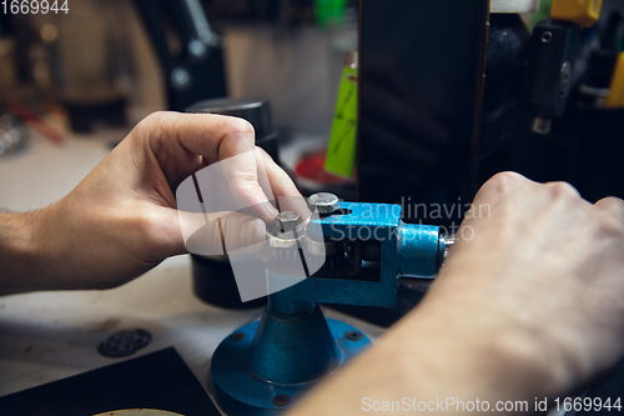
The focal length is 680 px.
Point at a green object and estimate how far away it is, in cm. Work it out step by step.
Pixel: (345, 124)
Edges: (338, 175), (352, 51)
Apparent span = √((352 - 338)² + (175 - 51)²) = 125 px
Physical span ≈ 9.2 cm
Distance = focal length · physical span / apparent span = 680 · 9.2 / 125 = 50.0 cm
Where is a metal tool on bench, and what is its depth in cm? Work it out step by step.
Pixel: (296, 310)
Edges: (224, 407), (398, 205)
Apparent span = √((398 - 224)² + (407 - 205)²) = 267 px
Physical span ≈ 14.4 cm
Distance = focal length · physical span / apparent span = 680 · 14.4 / 267 = 36.7 cm
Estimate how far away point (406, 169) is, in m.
0.475
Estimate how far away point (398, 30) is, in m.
0.446
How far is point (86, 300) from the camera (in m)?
0.496
